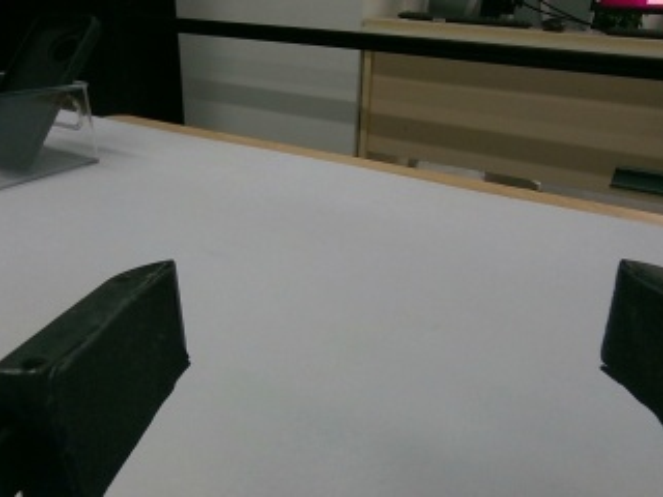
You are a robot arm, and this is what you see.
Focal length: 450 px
Query: Which is the more distant of the point at (286, 102) and the point at (577, 98)?
(A) the point at (286, 102)
(B) the point at (577, 98)
Result: (A) the point at (286, 102)
Query: How much farther than the point at (581, 464) is the point at (394, 361) from the camera?
(A) 4.9cm
(B) 10.9cm
(C) 3.3cm
(D) 7.3cm
Result: (A) 4.9cm
Query: Where along the depth axis is the point at (481, 36), counting from the camera?
(A) 86.2cm
(B) 181.2cm
(C) 124.9cm
Result: (C) 124.9cm
Query: Is the point at (446, 311) nearer the camera than the point at (411, 181), or is it the reverse?
(A) the point at (411, 181)
(B) the point at (446, 311)
Result: (B) the point at (446, 311)
